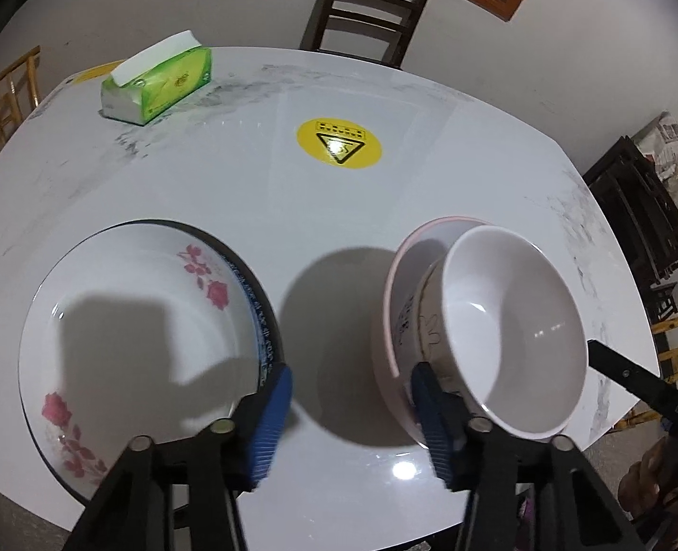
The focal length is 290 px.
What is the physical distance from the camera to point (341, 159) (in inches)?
11.56

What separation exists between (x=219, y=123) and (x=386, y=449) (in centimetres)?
35.5

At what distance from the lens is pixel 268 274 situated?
21.1 cm

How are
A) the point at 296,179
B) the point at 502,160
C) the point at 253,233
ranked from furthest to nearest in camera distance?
the point at 502,160, the point at 296,179, the point at 253,233

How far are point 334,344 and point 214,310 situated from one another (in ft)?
0.276

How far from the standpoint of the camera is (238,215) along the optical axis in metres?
0.229

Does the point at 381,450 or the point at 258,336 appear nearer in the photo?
the point at 258,336

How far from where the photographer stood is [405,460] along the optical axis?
0.169 meters

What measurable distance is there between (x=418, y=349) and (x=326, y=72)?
0.470 meters

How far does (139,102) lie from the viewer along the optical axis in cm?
23.2

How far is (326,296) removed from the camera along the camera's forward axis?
0.214 metres

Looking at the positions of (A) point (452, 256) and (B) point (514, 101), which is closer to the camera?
(A) point (452, 256)

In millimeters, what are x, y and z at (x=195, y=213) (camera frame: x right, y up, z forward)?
(-120, 53, 221)

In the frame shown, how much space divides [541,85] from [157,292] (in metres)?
1.692

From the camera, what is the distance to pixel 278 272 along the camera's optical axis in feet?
0.702

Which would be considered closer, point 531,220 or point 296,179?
point 296,179

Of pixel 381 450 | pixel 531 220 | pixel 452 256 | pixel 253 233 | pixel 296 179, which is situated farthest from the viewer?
pixel 531 220

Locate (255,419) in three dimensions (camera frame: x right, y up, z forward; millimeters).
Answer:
(-25, -42, 77)

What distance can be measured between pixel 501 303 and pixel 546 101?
1.632 meters

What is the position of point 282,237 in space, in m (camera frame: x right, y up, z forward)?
(-0.045, 0.030, 0.229)

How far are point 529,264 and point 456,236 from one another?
0.051 metres

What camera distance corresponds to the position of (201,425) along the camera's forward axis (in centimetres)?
14.3

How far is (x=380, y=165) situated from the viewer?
30.4 centimetres
